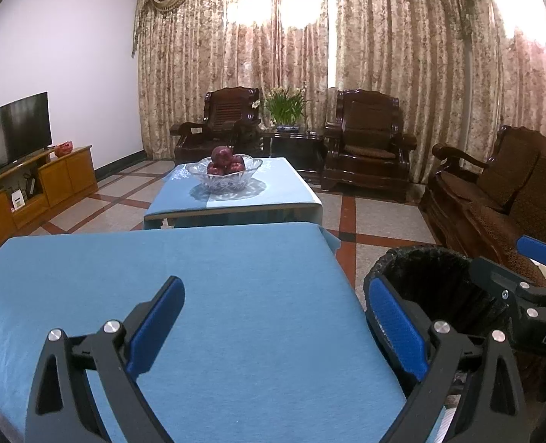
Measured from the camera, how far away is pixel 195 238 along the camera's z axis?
557 millimetres

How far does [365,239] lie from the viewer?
1.43 m

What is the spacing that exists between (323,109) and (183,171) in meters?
2.05

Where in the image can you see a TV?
(10, 133)

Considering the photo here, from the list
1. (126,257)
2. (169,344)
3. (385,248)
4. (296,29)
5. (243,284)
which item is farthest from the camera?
(296,29)

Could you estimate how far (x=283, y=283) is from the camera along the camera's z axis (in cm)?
42.6

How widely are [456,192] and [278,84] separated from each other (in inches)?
88.30

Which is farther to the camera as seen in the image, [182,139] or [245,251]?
[182,139]

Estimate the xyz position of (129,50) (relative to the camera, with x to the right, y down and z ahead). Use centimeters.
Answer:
(-237.9, -277.5, 253.5)

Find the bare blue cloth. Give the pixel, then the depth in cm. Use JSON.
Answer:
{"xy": [185, 271], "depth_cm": 45.3}

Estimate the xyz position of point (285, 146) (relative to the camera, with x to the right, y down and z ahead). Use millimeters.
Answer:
(129, -771, 2317)

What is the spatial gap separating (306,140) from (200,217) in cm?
171.9

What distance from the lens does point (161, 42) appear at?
254.1 centimetres

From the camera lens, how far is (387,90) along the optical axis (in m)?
2.15

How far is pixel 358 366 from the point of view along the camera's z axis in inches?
10.48

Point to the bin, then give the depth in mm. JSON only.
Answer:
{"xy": [429, 274], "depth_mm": 442}

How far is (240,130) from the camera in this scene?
2.33 metres

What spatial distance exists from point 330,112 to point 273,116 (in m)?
0.77

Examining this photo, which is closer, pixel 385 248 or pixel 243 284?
pixel 243 284

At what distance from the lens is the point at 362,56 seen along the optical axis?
6.737 ft
